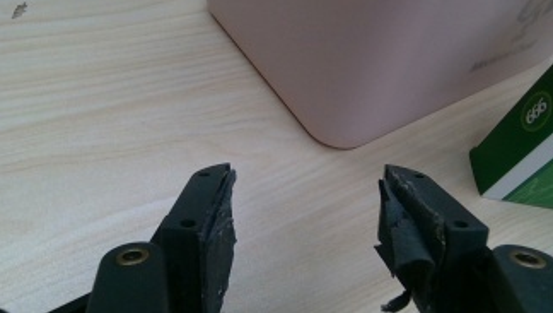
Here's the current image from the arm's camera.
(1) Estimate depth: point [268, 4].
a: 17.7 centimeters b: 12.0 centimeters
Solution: a
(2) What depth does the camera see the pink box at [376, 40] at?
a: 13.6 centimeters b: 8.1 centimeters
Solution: a
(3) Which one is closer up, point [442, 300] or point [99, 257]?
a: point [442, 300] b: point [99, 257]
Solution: a
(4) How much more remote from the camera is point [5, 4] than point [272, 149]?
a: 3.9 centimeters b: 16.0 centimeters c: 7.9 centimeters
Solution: a
